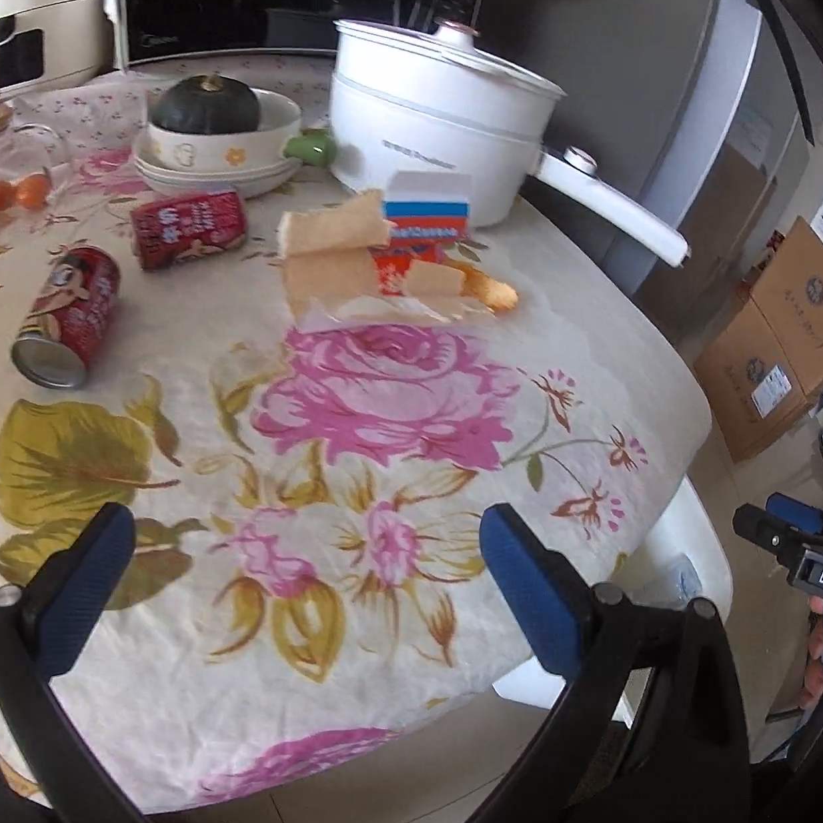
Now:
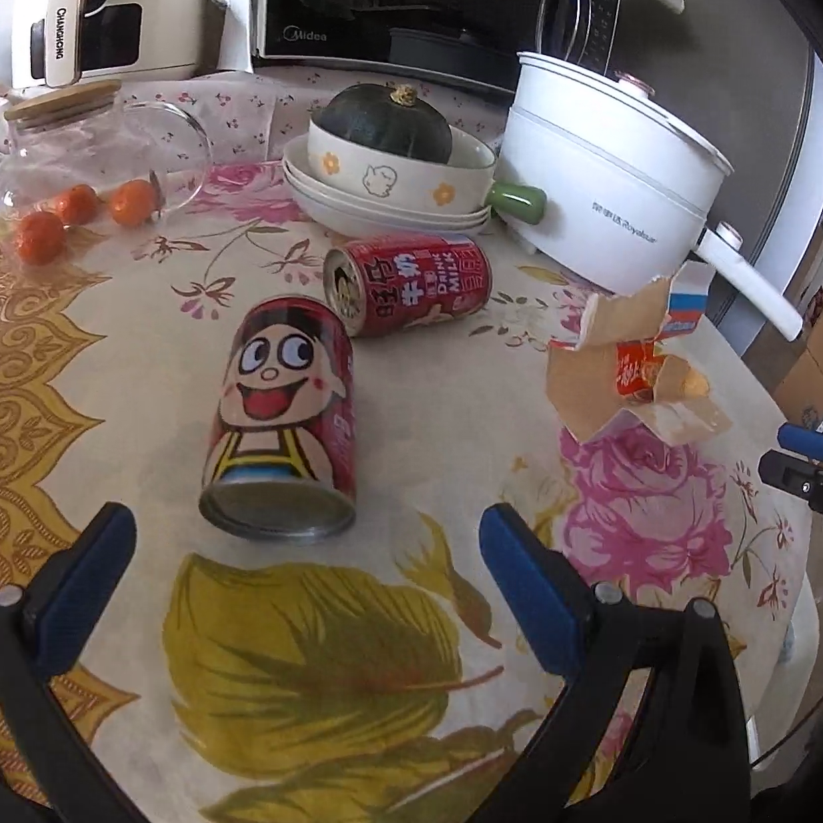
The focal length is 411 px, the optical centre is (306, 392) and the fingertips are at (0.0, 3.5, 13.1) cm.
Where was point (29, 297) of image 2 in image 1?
out of view
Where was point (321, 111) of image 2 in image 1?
[153, 107]
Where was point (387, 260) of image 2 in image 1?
[153, 214]
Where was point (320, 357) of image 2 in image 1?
[76, 278]
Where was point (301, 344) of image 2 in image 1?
[69, 273]
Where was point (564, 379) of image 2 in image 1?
[301, 285]
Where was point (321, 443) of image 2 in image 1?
[59, 321]
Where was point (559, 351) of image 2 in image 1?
[291, 262]
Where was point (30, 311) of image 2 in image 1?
out of view
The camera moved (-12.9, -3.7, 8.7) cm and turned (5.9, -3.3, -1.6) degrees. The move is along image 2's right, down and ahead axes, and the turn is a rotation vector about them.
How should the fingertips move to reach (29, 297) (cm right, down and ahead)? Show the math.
Same point in image 1: out of view, so can't triangulate
Estimated depth ~ 22.6 cm
Right of the camera ~ -18.7 cm
Down from the camera ~ -6.4 cm
From the fingertips = (right, down, depth) - fingertips = (-18.7, -6.4, 22.6) - (0.0, 3.5, 13.1) = (-18.7, -9.9, 9.5) cm
If I closed now, would that point be between the fingertips? no
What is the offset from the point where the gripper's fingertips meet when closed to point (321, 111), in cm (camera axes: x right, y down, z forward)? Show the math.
Same point in image 1: (153, 107)
Lens distortion: too large to triangulate
Estimated depth ~ 25.0 cm
Right of the camera ~ 1.1 cm
Down from the camera ~ -20.5 cm
From the fingertips = (right, down, depth) - fingertips = (1.1, -20.5, 25.0) - (0.0, 3.5, 13.1) = (1.1, -24.0, 11.9) cm
If I closed now, would that point be between the fingertips? no
